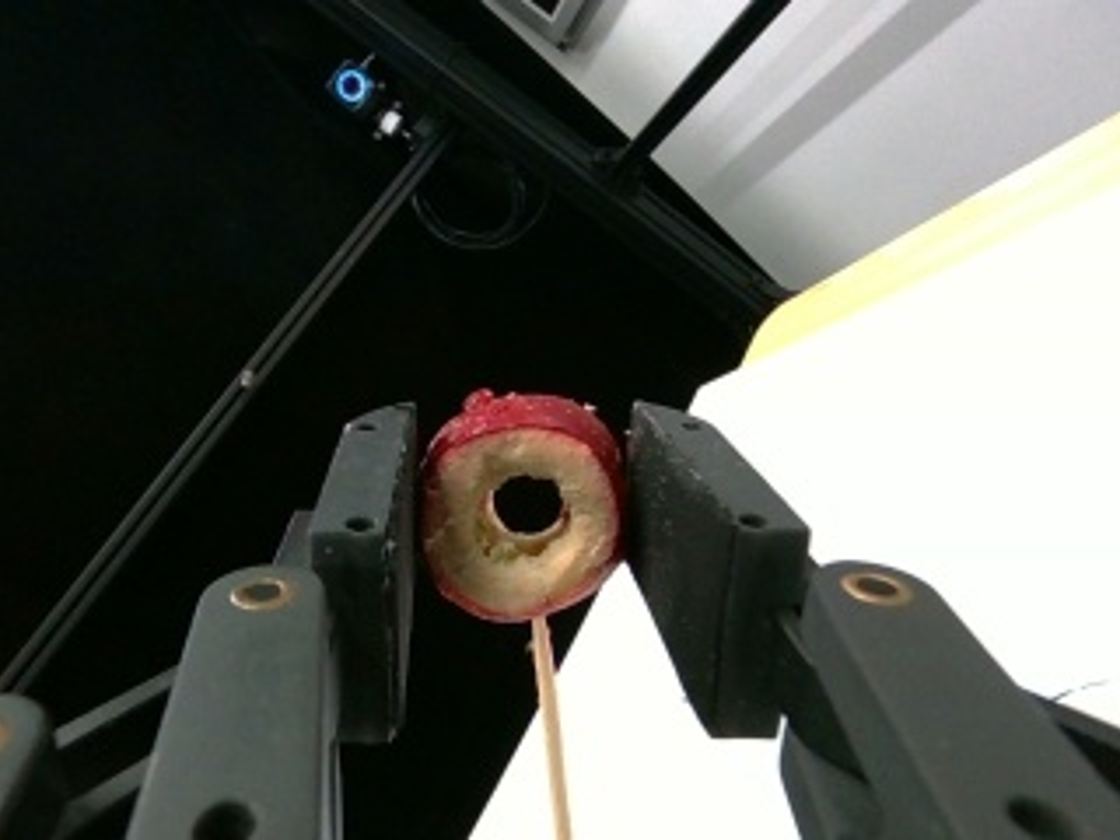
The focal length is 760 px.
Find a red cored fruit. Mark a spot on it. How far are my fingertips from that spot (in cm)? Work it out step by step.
Where the fingertips would meet: at (520, 463), depth ≈ 11.2 cm
Red cored fruit: at (526, 442), depth ≈ 10.2 cm
Forward = object depth - fingertip depth = 10.2 - 11.2 = -1.0 cm
Right of the fingertips ≈ 0.0 cm
Down from the fingertips ≈ -0.3 cm
Distance = √(forward² + right² + down²) = √((-1.0)² + 0.0² + (-0.3)²) = 1.0 cm
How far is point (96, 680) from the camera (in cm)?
111.5
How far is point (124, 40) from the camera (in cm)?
129.5
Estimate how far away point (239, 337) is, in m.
1.282
